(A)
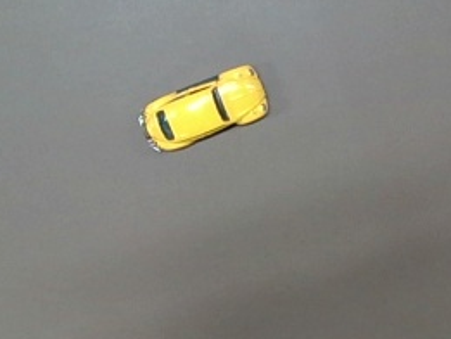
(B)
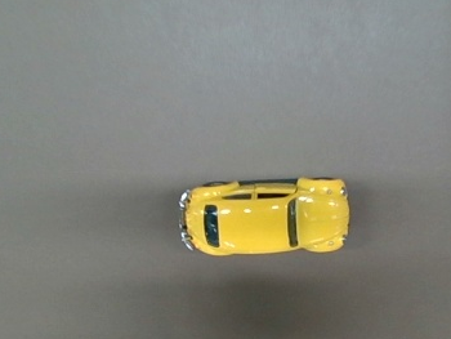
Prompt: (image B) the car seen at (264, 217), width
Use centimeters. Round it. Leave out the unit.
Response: 4

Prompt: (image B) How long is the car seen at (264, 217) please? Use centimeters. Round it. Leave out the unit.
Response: 11

